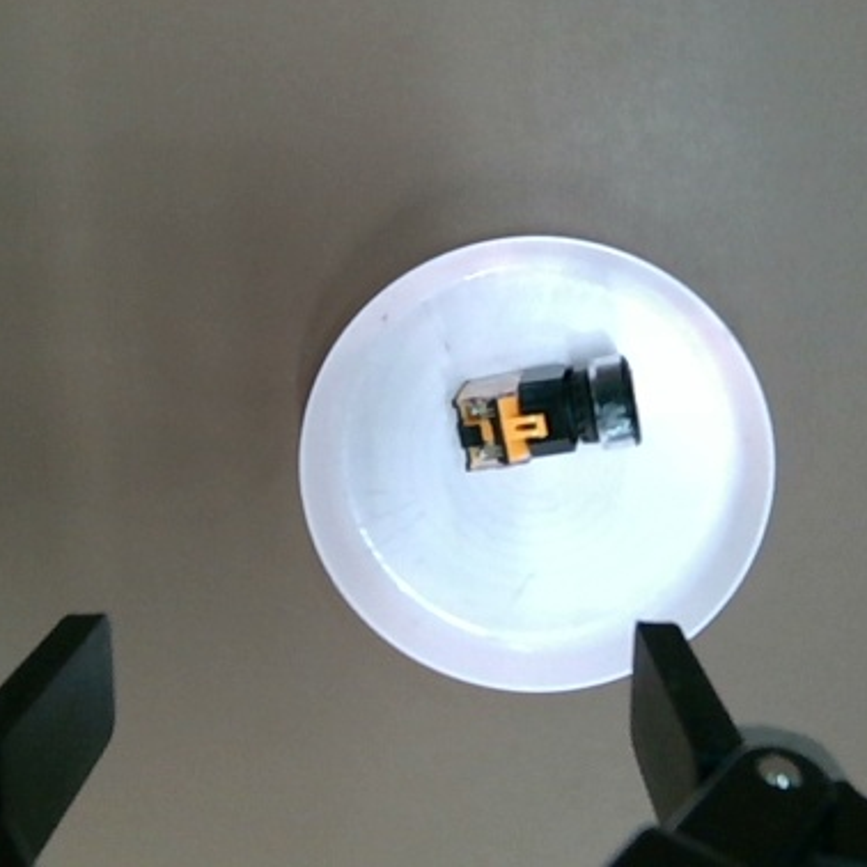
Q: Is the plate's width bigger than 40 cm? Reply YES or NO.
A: NO
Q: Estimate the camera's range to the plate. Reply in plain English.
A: Relative to the camera, the plate sits at a depth of 37.0 cm.
